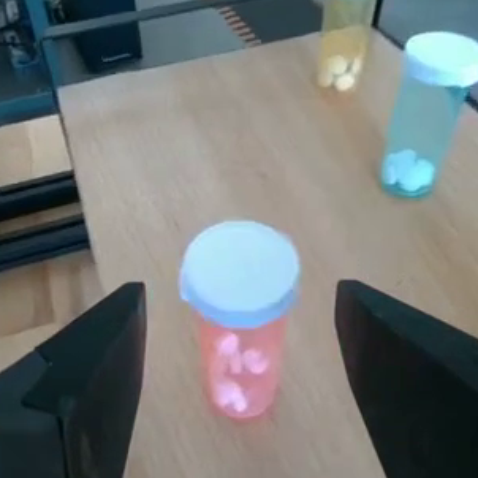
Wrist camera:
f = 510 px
How far is the reddish bottle from where the picture was taken? Write "N/A" for anything that's not in the picture. -> From where the picture was taken, the reddish bottle is about 124 mm away.
the depth at the pale green bottle? Write "N/A" for anything that's not in the picture. -> From the look of it, the pale green bottle is 191 mm from the camera.
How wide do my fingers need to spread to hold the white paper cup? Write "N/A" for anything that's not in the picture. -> N/A
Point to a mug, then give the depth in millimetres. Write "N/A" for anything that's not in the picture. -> N/A
